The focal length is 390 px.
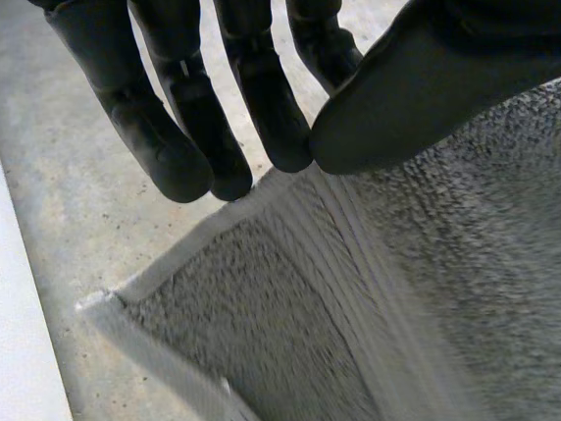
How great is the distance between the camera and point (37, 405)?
517 millimetres

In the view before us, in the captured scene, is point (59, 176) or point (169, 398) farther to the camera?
point (59, 176)

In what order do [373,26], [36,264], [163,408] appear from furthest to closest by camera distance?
[373,26]
[36,264]
[163,408]

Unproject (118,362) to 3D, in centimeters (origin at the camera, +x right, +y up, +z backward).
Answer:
(-24.4, -22.9, -58.7)

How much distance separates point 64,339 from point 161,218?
23.8 cm

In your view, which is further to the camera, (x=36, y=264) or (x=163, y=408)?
(x=36, y=264)

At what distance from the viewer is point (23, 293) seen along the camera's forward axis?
61.3 cm

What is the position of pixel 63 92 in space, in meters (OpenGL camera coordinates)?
(-0.463, 0.252, -0.831)

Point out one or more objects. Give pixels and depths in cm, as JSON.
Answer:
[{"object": "plain white strip", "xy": [9, 360], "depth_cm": 51.7}]

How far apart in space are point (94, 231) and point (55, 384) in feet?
0.802

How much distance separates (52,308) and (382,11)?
2.887 ft

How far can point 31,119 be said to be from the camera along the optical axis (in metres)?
0.809

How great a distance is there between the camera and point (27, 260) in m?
0.669

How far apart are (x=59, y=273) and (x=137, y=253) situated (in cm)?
13.8

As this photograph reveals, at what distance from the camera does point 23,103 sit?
0.830 metres

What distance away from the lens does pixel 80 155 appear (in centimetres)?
75.7

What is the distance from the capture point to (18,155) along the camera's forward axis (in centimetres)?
77.4

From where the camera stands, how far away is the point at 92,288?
25.12 inches
